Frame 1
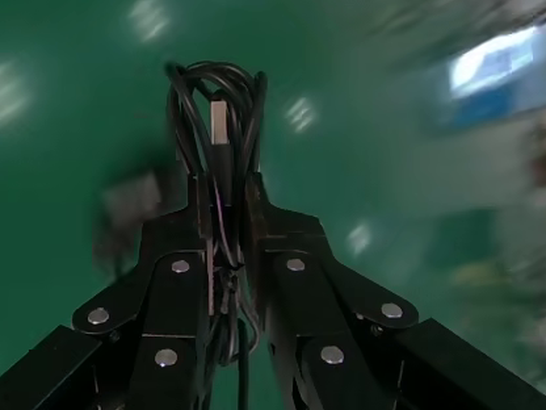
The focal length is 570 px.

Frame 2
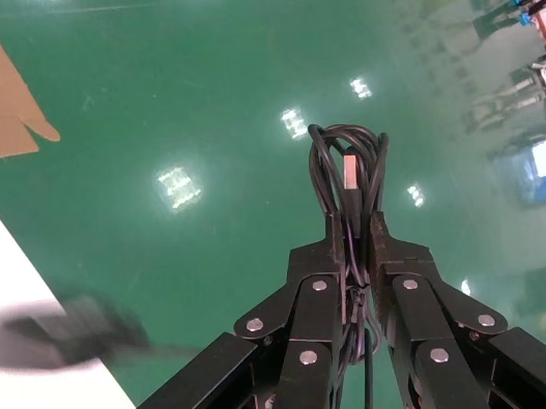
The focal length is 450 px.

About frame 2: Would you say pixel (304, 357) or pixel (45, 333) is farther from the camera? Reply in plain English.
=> Of the pair pixel (304, 357) and pixel (45, 333), the one farther out is pixel (45, 333).
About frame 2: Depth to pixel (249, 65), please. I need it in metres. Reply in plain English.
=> Along the camera's viewing axis, pixel (249, 65) is 0.810 m out.
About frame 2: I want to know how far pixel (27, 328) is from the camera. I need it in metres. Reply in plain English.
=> Measured from the camera, pixel (27, 328) is 0.445 m away.
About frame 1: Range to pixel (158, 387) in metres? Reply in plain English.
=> The range from the camera to pixel (158, 387) is 0.083 m.
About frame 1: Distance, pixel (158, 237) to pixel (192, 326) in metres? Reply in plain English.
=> Measured in 3D, the distance from pixel (158, 237) to pixel (192, 326) is 0.037 m.
